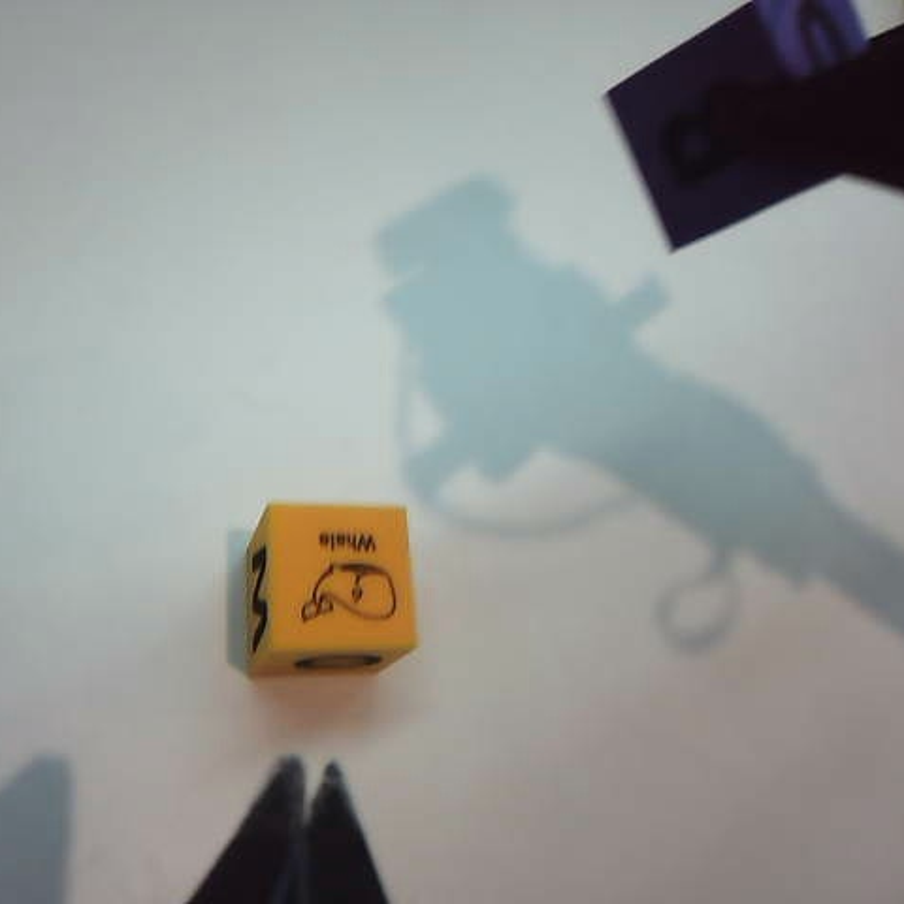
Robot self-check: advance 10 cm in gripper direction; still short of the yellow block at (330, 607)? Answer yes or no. yes
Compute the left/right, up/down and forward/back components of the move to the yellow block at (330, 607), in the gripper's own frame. 1.4 cm left; 10.5 cm down; 16.1 cm forward
